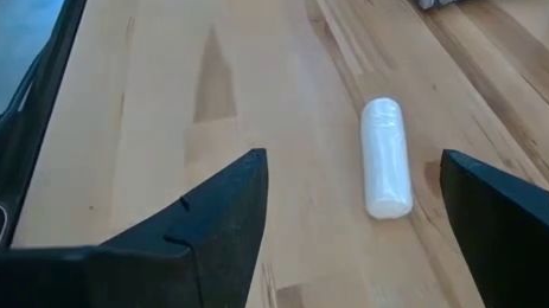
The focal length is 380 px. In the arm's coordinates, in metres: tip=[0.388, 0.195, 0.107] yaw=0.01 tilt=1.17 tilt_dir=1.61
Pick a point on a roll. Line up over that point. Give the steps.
Roll: pixel (386, 157)
Where the gripper would land: (358, 305)
Error right in the image ≈ 0.022 m
Error up in the image ≈ 0.074 m
Image right, in the arm's axes = (cos(yaw), sin(yaw)) = (cos(0.01), sin(0.01)) = (1.000, 0.010)
Image up, in the arm's axes = (-sin(yaw), cos(yaw)) = (-0.010, 1.000)
Move = error right × image right + error up × image up = 0.022 × (1.000, 0.010) + 0.074 × (-0.010, 1.000) = (0.021, 0.074) m
Goal = tip + move = (0.388, 0.195) + (0.021, 0.074) = (0.409, 0.269) m
Distance to move = √(0.021² + 0.074²) = 0.077 m
Lined up before the move (within 0.02 m)? 0.077 ≥ 0.02, so no
